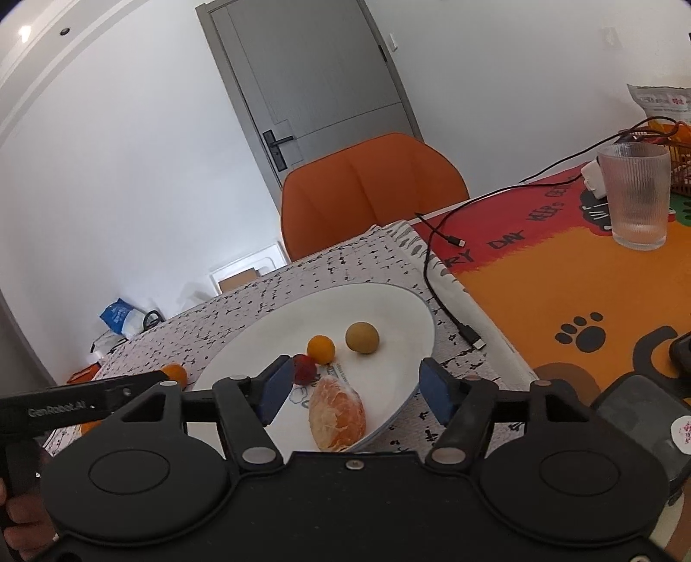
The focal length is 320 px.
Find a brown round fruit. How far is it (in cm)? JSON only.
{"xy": [361, 336], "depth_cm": 25.0}
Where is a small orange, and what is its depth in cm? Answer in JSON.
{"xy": [320, 348], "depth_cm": 25.7}
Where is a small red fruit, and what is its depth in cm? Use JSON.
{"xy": [305, 369], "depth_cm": 24.5}
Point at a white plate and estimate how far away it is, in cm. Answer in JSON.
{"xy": [385, 377], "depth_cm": 22.1}
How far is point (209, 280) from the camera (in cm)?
178.9
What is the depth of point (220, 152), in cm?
152.6
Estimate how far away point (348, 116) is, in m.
1.541
